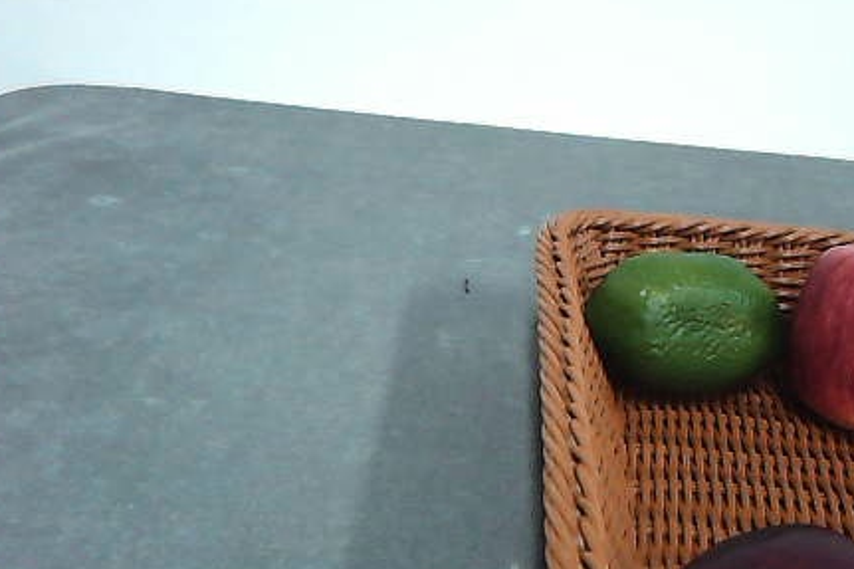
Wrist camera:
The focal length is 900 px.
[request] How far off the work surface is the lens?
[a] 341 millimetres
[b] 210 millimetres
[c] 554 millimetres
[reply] [b] 210 millimetres
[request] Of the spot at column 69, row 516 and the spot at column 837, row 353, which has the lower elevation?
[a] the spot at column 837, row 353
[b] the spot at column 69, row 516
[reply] [b] the spot at column 69, row 516
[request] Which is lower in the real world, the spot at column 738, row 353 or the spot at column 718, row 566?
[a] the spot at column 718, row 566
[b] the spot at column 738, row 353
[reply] [b] the spot at column 738, row 353
